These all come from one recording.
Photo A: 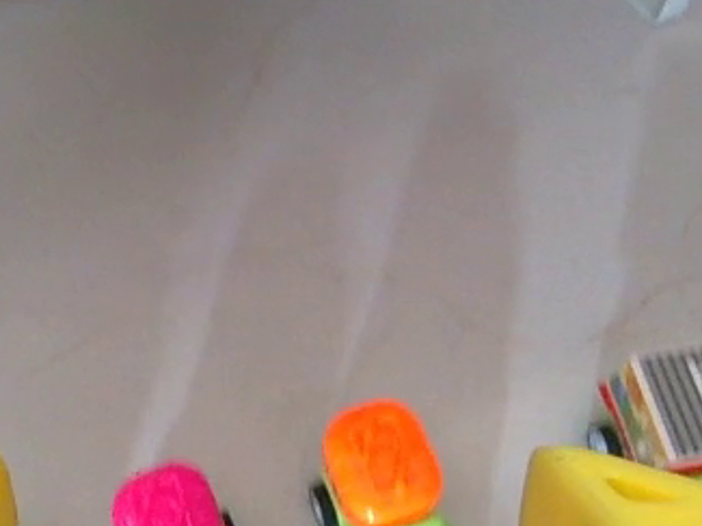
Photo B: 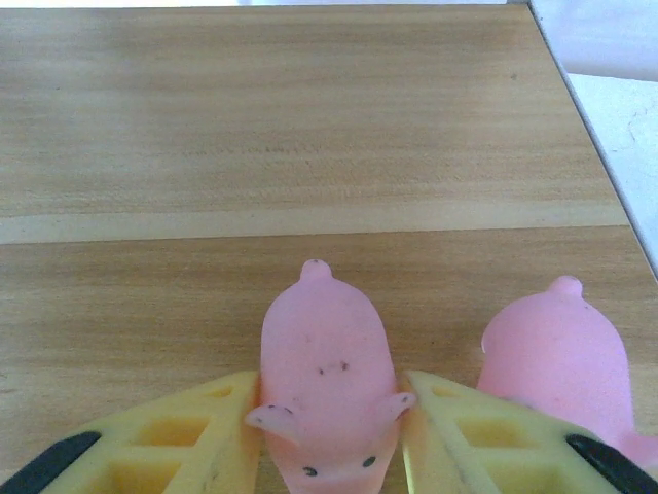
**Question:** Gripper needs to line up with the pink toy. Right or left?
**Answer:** right

